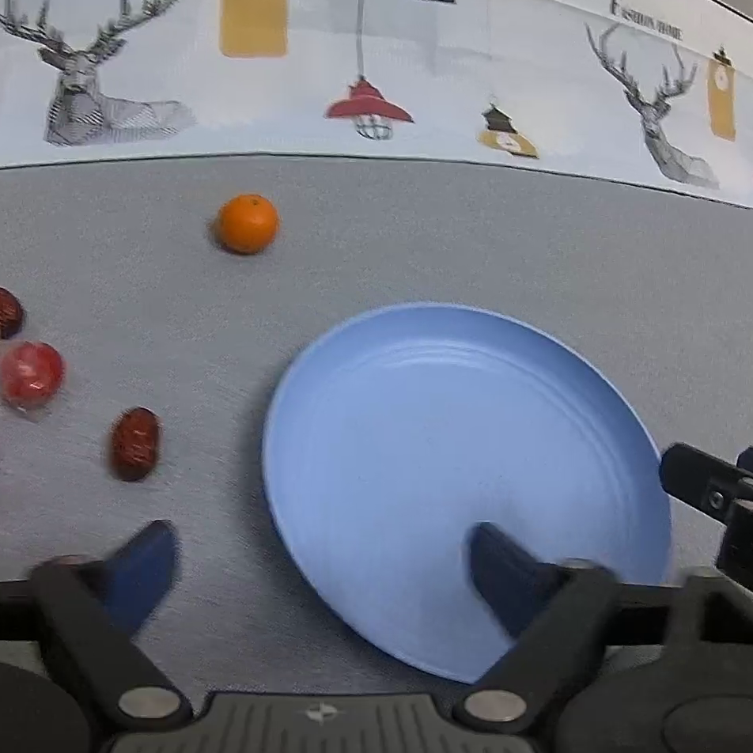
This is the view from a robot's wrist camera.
Quick check: width of the small orange near (x=248, y=219), in meters? Format: JSON
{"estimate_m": 0.038}

depth from camera for the blue plate near (x=420, y=422)
Use meters. Format: JSON
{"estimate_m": 0.288}

